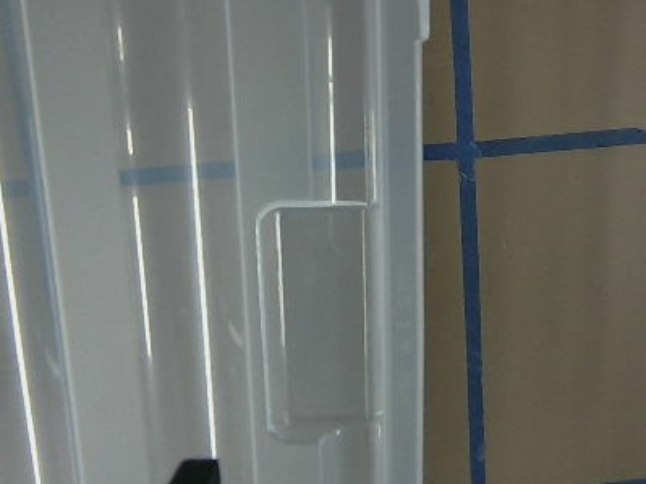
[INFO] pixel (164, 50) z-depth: 16 inches
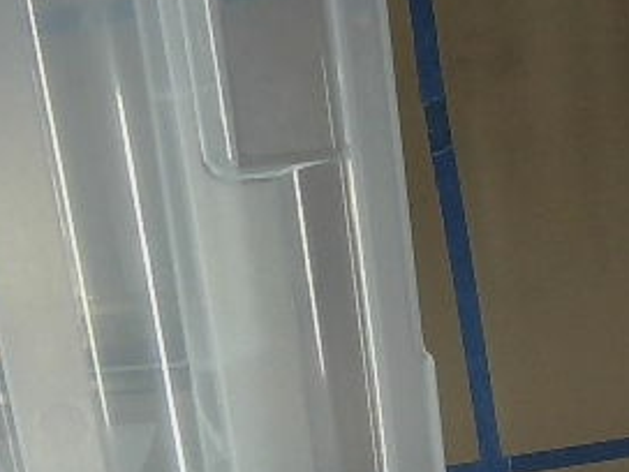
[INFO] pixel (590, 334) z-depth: 19 inches
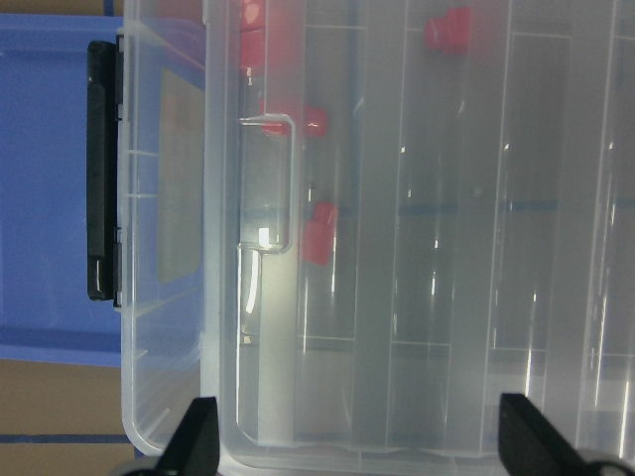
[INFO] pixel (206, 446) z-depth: 5 inches
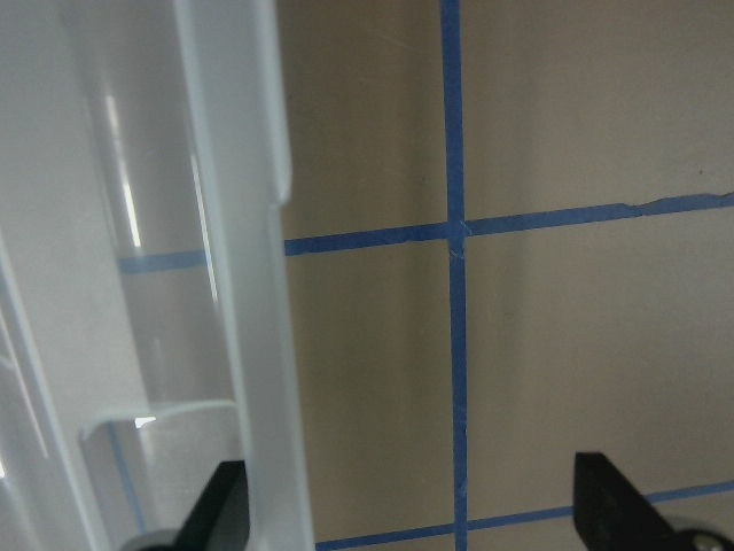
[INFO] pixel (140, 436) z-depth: 14 inches
